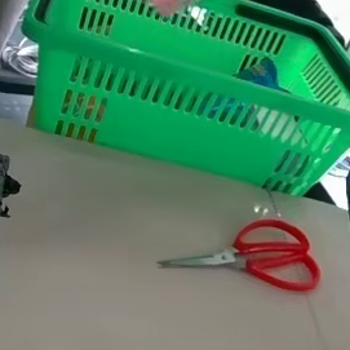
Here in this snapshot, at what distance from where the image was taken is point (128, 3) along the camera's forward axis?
686 millimetres

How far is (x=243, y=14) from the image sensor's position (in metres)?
0.726

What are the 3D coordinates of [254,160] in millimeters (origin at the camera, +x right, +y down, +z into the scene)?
(85, -16, 562)

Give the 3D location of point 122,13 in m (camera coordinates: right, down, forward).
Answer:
(-0.073, -0.223, 0.692)

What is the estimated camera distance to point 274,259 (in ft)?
1.567

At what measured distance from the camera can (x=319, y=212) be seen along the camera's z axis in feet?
1.902

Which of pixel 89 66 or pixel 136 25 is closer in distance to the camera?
pixel 89 66

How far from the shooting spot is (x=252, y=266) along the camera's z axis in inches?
18.09

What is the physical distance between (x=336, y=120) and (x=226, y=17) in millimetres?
269

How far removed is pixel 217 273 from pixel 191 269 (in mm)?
23

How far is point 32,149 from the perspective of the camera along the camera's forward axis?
0.483 metres

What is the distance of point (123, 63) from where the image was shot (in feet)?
1.526

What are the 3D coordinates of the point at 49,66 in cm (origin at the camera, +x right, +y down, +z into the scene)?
(-11.8, -10.2, 46.8)

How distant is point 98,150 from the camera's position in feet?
1.708

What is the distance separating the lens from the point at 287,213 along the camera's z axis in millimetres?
555

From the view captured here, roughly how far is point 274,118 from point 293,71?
259mm

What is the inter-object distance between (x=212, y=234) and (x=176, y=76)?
0.493ft

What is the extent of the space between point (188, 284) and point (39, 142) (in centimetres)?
20.2

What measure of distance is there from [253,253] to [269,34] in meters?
0.391
